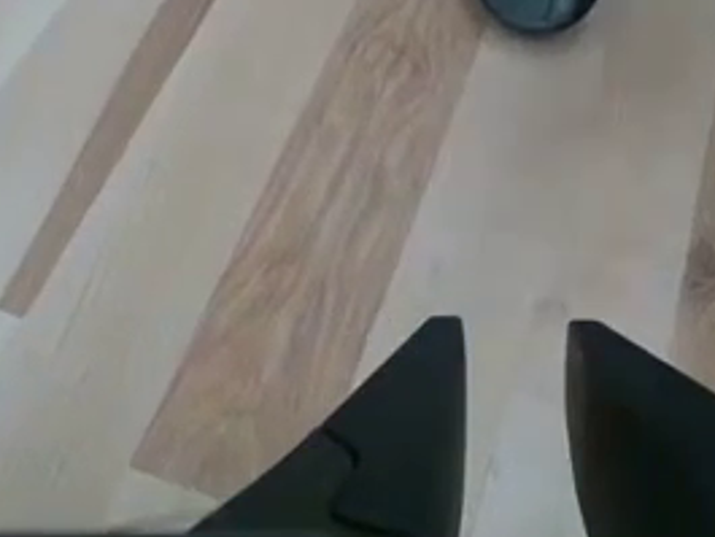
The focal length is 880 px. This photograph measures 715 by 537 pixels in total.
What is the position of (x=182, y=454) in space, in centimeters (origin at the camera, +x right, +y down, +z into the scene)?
(-4.5, 4.8, 24.0)

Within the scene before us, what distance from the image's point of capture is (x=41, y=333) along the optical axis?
249 millimetres

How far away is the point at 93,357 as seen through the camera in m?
0.248

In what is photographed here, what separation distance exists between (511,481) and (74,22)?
0.200m

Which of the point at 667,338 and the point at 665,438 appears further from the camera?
the point at 667,338

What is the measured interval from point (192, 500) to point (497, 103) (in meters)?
0.159

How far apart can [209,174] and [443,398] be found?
0.202 meters

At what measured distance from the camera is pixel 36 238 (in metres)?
0.260

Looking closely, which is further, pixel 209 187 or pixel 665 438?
pixel 209 187

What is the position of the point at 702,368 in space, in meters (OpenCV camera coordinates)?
(0.106, 0.031, 0.264)

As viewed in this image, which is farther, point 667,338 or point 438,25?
point 438,25

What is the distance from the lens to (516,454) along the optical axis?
0.248 m

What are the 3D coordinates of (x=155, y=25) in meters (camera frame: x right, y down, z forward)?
(-0.067, -0.081, 0.295)

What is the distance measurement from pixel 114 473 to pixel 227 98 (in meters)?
0.120

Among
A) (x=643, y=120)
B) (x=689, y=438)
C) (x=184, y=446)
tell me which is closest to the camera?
(x=689, y=438)

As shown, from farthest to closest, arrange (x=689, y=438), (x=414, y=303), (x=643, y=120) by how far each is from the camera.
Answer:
(x=643, y=120)
(x=414, y=303)
(x=689, y=438)

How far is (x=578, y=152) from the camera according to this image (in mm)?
292

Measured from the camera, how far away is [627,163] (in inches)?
11.49

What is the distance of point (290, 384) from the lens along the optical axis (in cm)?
25.0

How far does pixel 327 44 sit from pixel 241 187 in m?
0.063

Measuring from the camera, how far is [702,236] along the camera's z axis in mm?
283

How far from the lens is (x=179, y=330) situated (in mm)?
253

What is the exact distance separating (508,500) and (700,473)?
0.601 ft
